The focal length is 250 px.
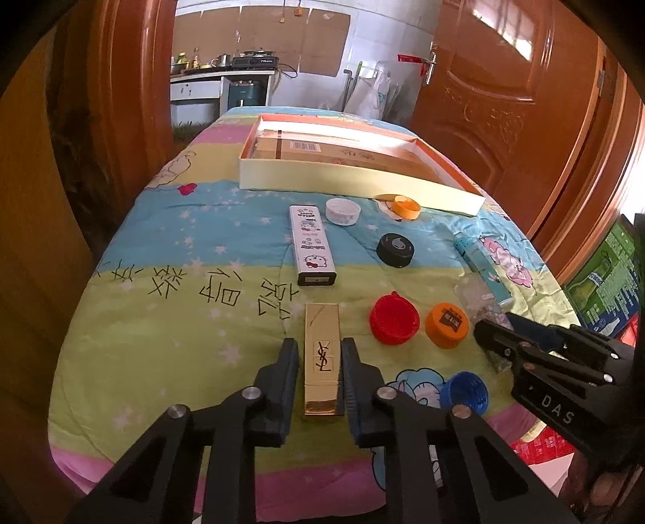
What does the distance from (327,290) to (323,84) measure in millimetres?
2199

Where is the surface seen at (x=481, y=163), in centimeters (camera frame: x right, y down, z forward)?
(53.4, -39.5, 62.5)

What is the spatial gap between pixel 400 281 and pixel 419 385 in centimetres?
7.9

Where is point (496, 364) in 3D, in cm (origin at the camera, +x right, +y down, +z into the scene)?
(12.2, 5.8, 13.3)

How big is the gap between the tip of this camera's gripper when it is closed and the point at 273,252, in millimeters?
77

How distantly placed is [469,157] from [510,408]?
85.8cm

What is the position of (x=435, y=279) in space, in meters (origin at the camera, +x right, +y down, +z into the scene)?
(0.092, -0.001, 0.184)

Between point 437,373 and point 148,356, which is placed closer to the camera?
point 148,356

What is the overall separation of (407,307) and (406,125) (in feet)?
5.573

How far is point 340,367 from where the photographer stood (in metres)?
0.104

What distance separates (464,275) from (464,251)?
0.034m

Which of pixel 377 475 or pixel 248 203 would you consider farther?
pixel 248 203

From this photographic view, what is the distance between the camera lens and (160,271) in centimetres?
14.2

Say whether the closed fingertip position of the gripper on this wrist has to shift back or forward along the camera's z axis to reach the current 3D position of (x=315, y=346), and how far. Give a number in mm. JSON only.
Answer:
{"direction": "back", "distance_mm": 20}

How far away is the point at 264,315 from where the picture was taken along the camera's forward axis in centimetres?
13.8

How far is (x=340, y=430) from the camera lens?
0.104 metres

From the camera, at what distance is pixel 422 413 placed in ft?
0.213

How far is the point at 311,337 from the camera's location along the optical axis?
0.375 feet

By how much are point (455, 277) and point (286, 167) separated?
0.182 meters

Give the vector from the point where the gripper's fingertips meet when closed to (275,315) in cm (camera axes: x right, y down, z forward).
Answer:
(-2.6, -1.5, 0.9)

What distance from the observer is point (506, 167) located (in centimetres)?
52.5

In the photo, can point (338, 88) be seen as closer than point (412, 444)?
No

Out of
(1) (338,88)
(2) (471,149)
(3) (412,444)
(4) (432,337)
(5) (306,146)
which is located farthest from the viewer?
(1) (338,88)

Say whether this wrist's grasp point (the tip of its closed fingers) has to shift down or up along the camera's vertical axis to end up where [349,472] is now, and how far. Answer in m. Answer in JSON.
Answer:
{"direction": "down", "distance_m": 0.054}

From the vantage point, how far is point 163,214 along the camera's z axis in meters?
0.180

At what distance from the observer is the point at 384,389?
0.248 feet

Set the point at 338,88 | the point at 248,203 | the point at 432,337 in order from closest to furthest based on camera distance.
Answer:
the point at 432,337
the point at 248,203
the point at 338,88
